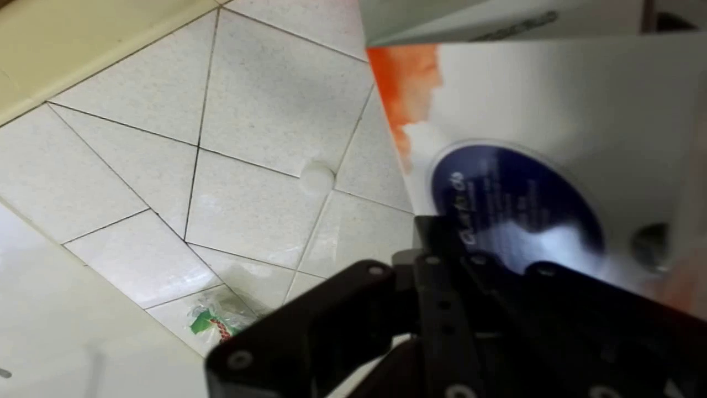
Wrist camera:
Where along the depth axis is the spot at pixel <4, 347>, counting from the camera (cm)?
78.8

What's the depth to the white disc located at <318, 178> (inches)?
13.0

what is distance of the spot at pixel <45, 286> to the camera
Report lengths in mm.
676

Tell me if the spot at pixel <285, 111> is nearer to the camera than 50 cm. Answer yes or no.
yes

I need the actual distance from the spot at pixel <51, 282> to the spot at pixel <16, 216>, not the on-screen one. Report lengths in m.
0.389

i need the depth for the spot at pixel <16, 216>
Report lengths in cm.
36.0

